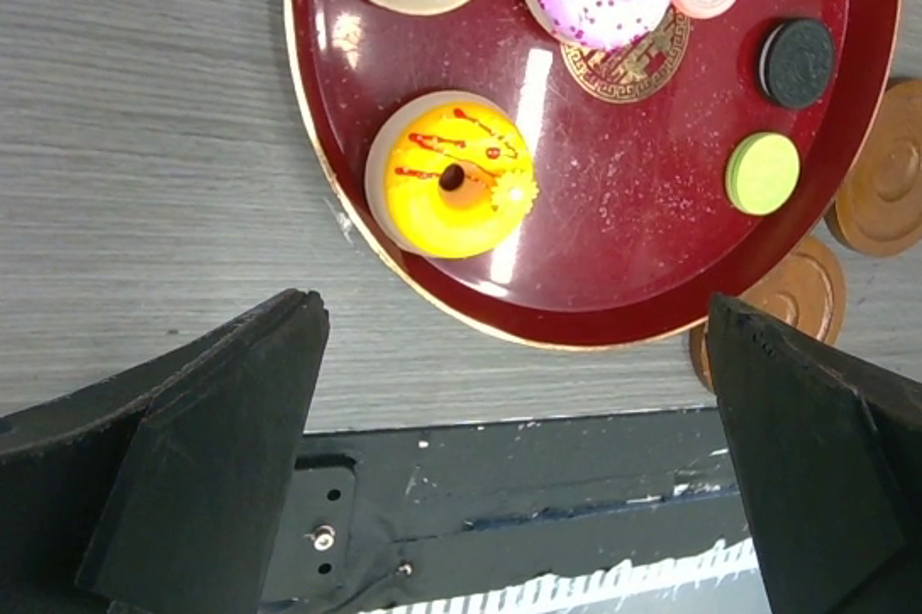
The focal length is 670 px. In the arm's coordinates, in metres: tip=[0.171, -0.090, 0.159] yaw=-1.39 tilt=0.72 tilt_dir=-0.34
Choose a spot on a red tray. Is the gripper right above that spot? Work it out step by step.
Red tray: pixel (627, 195)
Spot straight below the gripper: (389, 196)
Gap right in the image ≈ 0.124 m
Gap up in the image ≈ -0.017 m
Image right, in the arm's axes = (cos(yaw), sin(yaw)) = (cos(-1.39), sin(-1.39)) = (0.180, -0.984)
Image up, in the arm's axes = (-sin(yaw), cos(yaw)) = (0.984, 0.180)
Move = gap right × image right + gap up × image up = 0.124 × (0.180, -0.984) + (-0.017) × (0.984, 0.180) = (0.006, -0.125) m
Goal = tip + move = (0.171, -0.090) + (0.006, -0.125) = (0.177, -0.215) m
Length of the move = √(0.006² + (-0.125)²) = 0.125 m
Lined up (within 0.02 m)? 0.125 ≥ 0.02, so no
